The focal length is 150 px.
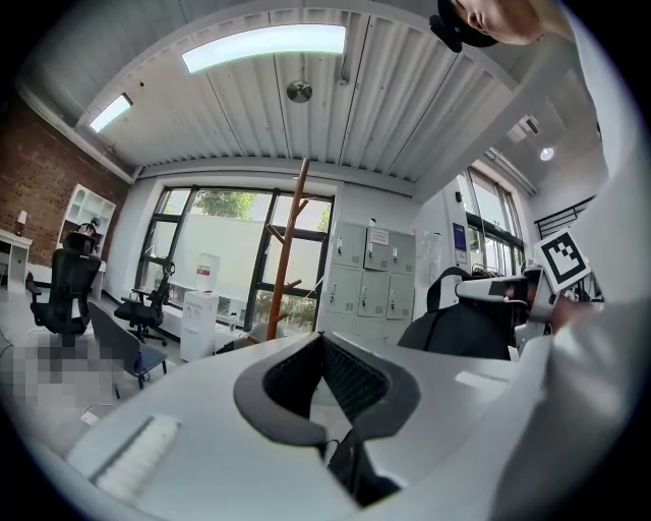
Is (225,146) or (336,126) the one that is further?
(225,146)

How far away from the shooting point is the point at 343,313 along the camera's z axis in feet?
4.55

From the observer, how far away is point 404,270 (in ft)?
4.95

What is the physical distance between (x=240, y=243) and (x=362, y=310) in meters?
1.97

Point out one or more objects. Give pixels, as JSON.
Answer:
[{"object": "backpack", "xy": [463, 331]}]

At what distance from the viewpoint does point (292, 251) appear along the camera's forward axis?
7.348ft

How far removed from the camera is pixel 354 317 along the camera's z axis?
1387mm

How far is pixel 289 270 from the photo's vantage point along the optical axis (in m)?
2.19

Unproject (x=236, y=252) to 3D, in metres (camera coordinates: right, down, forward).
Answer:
(-1.330, -0.082, 2.161)

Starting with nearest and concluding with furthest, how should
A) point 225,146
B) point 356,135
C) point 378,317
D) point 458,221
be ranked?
1. point 378,317
2. point 356,135
3. point 225,146
4. point 458,221

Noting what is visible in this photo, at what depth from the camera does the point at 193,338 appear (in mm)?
1300

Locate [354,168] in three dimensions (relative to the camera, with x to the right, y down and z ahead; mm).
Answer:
(479, -1401, 2168)

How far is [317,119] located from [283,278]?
194.0cm

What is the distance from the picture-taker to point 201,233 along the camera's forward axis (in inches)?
86.14

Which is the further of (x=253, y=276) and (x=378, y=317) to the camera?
(x=253, y=276)

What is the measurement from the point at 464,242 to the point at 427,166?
1.54 meters

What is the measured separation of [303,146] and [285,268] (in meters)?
2.10

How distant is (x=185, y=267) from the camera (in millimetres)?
2065
